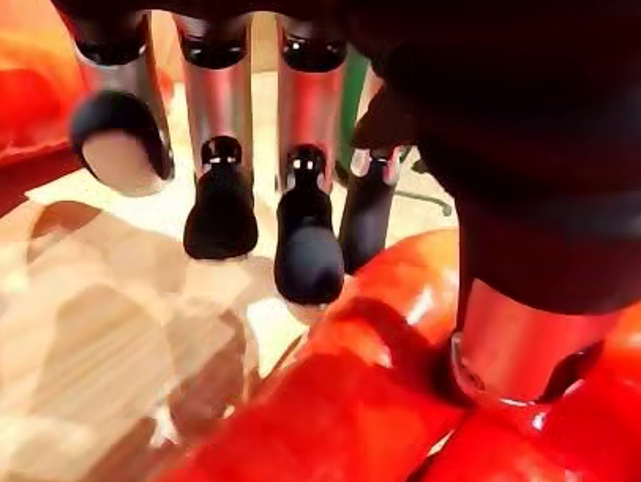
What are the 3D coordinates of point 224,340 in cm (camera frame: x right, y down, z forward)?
(-3.6, 3.7, 17.2)

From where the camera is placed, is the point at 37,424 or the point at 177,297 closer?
the point at 37,424

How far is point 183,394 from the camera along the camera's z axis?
0.495 ft

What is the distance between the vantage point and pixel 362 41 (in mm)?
68

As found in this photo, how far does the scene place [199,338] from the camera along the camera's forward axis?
6.65 inches

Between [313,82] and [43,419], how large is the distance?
121 millimetres

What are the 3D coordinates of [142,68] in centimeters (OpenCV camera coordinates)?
(-4.0, -3.8, 10.7)

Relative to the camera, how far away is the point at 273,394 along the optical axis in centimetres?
11.8

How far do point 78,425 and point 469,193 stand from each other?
0.127 m

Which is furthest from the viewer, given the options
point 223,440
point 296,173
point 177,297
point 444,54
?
point 177,297

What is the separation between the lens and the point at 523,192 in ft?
0.217

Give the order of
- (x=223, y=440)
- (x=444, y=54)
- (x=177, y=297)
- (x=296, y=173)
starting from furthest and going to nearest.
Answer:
(x=177, y=297) → (x=296, y=173) → (x=223, y=440) → (x=444, y=54)

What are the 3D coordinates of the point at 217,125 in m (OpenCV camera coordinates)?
(-0.028, -0.031, 0.128)

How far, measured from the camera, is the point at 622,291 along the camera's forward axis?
75mm

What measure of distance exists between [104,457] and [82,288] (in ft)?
0.205

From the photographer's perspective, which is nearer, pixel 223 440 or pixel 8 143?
pixel 223 440

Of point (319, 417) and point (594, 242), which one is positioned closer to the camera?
point (594, 242)

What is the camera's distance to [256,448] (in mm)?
106

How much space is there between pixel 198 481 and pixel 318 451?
0.028m

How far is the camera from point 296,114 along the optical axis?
0.419 ft

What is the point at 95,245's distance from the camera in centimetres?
18.3

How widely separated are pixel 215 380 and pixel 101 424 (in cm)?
3.9

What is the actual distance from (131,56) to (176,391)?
0.101 meters
